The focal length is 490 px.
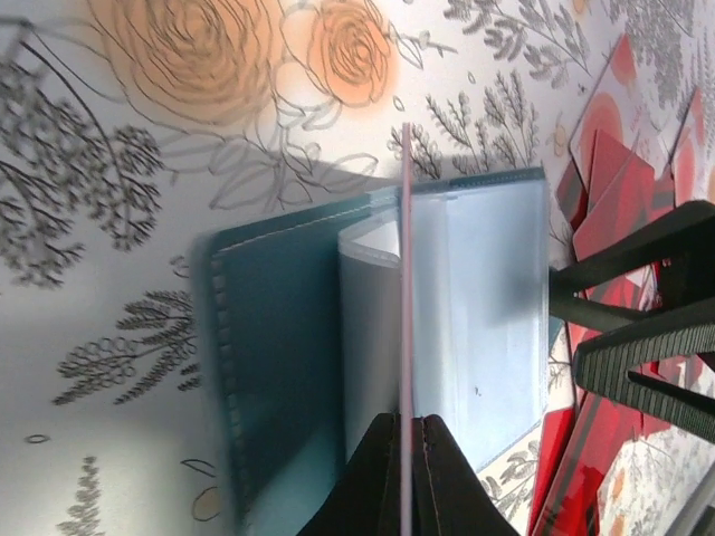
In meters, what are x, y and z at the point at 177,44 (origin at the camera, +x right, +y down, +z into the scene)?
(-0.036, -0.044, 0.099)

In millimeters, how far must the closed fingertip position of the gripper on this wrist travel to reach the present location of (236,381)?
44

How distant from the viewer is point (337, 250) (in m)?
0.130

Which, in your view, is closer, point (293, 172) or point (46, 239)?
point (46, 239)

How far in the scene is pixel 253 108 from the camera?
0.363 feet

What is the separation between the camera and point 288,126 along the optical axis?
4.60 inches

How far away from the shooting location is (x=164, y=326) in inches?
4.07

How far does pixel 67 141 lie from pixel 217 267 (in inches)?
1.42

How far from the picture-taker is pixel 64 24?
8.6 cm

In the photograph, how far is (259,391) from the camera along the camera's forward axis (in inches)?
4.70

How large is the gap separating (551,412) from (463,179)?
0.135 metres

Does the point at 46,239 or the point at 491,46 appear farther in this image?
the point at 491,46

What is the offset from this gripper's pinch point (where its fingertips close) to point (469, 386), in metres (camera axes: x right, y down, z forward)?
(0.026, 0.005, 0.061)

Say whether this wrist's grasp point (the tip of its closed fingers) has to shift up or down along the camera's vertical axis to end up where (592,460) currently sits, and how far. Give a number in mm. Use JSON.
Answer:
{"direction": "down", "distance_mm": 74}

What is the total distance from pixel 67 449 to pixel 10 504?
1.1 centimetres

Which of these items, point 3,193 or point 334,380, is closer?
point 3,193

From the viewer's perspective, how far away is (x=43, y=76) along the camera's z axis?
85mm

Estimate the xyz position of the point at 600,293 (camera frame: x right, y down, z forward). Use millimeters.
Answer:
(128, 13, 244)

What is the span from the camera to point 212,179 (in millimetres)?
106

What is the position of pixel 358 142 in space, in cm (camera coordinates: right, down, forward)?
(0.0, -3.4, 13.1)

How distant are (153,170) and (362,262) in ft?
0.166

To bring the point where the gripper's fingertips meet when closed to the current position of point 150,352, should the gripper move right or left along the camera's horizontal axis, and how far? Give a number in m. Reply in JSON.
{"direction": "left", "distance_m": 0.052}

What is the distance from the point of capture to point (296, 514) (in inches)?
5.17

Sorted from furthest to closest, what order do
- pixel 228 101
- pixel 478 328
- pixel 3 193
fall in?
pixel 478 328
pixel 228 101
pixel 3 193

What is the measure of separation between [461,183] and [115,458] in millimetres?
124

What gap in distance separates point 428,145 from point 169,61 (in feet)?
0.259

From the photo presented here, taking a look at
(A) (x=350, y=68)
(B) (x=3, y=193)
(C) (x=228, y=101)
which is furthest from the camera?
(A) (x=350, y=68)
